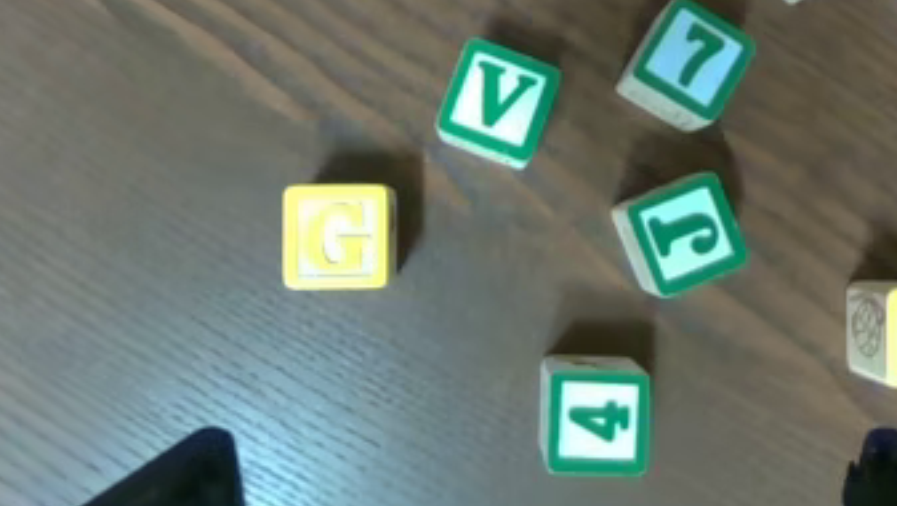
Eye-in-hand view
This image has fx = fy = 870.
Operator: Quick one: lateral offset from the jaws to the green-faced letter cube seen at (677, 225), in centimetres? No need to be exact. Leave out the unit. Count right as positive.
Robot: 4
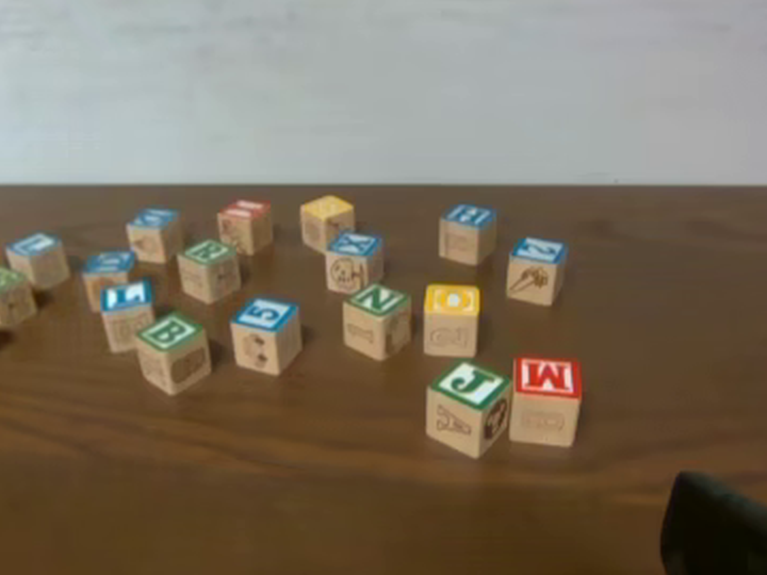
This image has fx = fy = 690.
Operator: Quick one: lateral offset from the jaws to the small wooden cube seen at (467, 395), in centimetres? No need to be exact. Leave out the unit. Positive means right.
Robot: 8
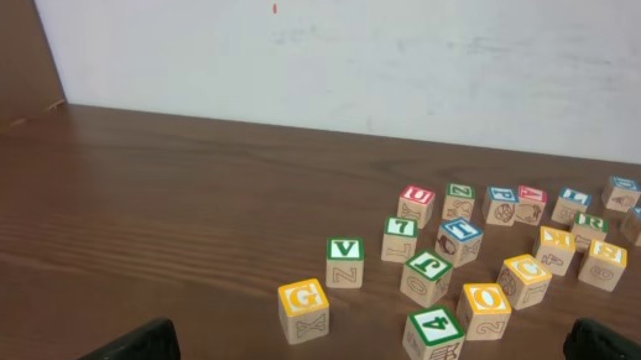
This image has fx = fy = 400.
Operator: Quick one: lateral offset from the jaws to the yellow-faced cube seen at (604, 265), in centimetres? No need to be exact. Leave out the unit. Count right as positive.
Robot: 21
